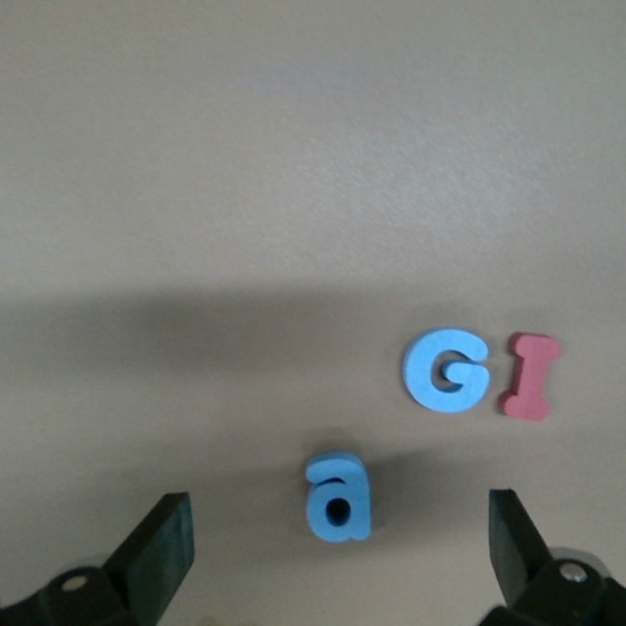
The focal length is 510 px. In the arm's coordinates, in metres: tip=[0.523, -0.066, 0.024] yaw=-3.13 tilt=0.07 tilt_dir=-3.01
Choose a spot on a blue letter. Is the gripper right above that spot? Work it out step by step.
Blue letter: pixel (468, 377)
Going straight down, the gripper lands at: (340, 471)
Gap right in the image ~ 0.048 m
Gap up in the image ~ 0.033 m
Image right, in the arm's axes = (cos(yaw), sin(yaw)) = (cos(-3.13), sin(-3.13)) = (-1.000, -0.012)
Image up, in the arm's axes = (-sin(yaw), cos(yaw)) = (0.012, -1.000)
Move = gap right * image right + gap up * image up = 0.048 * (-1.000, -0.012) + 0.033 * (0.012, -1.000) = (-0.048, -0.034) m
Target = tip + move = (0.523, -0.066) + (-0.048, -0.034) = (0.475, -0.100) m
Length of the move = sqrt((-0.048)**2 + (-0.034)**2) = 0.059 m
Lined up (within 0.02 m)? 0.059 >= 0.02, so no
